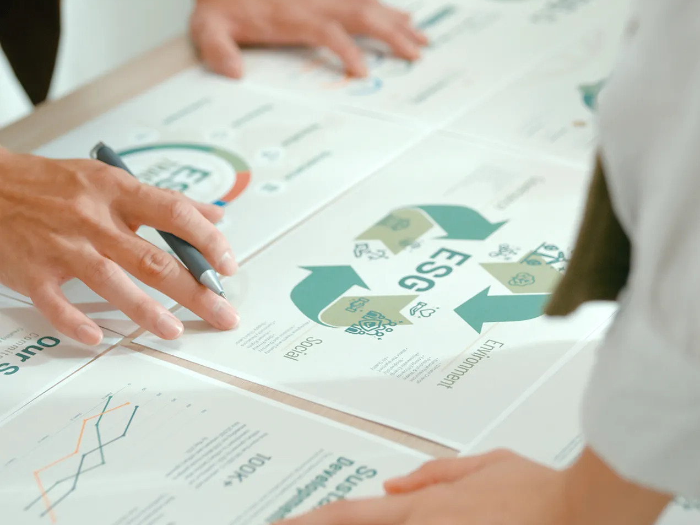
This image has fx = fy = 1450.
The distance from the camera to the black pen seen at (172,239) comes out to 883 millimetres.
